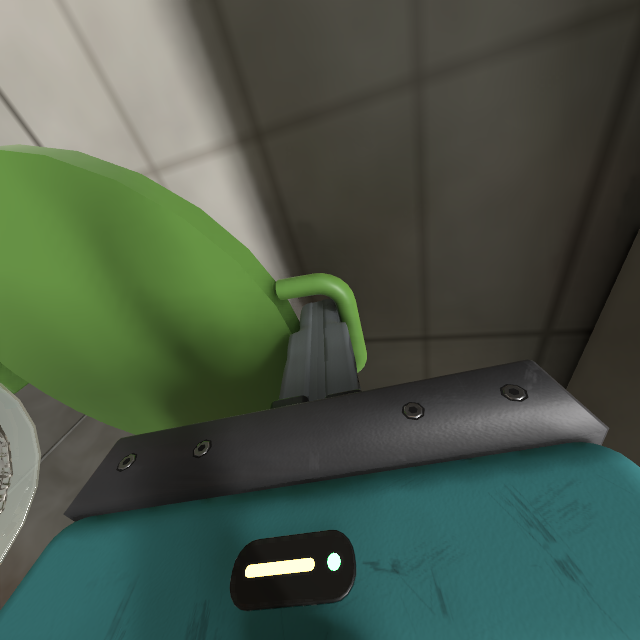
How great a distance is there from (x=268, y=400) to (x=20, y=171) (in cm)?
15.7

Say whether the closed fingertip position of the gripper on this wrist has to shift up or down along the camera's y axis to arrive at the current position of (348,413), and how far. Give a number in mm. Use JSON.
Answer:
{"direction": "down", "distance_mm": 24}

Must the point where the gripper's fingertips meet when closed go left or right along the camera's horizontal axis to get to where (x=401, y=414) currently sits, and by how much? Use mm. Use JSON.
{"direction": "right", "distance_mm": 17}

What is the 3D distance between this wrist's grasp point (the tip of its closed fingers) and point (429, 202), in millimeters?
115

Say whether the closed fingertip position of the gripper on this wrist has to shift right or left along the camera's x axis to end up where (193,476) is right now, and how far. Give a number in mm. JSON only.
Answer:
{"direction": "left", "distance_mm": 29}

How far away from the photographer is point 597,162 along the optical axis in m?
0.152

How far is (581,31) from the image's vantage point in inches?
4.91

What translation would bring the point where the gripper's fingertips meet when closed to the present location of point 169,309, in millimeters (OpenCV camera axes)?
(-80, -3, -17)

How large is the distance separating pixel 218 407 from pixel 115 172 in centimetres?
15.0

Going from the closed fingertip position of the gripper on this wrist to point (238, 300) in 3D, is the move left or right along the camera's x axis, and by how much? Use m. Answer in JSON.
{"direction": "left", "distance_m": 0.041}

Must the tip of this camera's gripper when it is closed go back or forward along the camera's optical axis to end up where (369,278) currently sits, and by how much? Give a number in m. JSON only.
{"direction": "forward", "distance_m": 0.079}

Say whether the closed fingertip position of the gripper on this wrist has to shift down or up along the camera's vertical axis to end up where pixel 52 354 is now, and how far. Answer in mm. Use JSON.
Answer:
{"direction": "down", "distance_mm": 26}

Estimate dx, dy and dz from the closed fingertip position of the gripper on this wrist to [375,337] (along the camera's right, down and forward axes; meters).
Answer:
(0.057, 0.021, 0.120)

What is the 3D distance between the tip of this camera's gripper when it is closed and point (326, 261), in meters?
0.092

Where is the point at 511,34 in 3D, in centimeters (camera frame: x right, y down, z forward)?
(9.6, -14.3, 13.0)

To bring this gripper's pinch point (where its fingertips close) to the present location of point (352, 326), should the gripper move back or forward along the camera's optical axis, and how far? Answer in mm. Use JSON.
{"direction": "back", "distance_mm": 24}

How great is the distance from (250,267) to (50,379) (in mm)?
202

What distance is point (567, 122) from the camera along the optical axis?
145 millimetres

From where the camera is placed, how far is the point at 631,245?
0.174m

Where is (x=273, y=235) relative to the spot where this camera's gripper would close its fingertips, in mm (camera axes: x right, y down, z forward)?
(-42, -71, 73)
